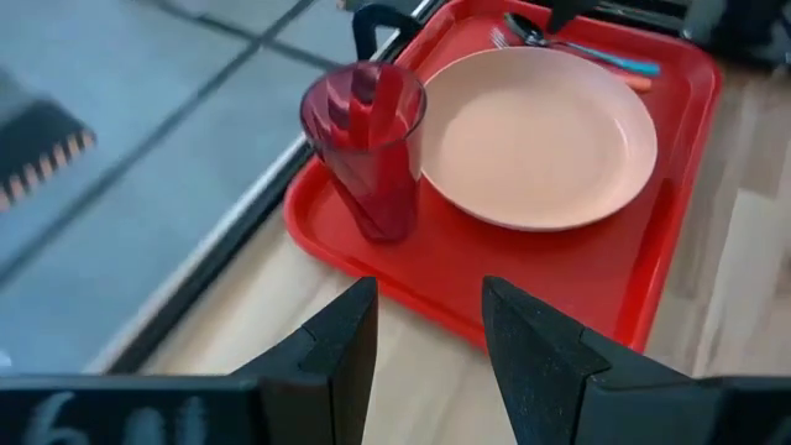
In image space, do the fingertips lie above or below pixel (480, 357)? above
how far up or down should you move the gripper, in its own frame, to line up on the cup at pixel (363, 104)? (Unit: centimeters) up 4 centimetres
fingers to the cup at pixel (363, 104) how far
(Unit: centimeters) 25 centimetres
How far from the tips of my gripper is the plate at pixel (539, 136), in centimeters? 40 centimetres
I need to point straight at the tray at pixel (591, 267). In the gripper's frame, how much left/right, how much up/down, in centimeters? right 17 centimetres, down 11 centimetres
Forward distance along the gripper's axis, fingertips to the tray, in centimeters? 24 centimetres
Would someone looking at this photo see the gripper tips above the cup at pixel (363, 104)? no
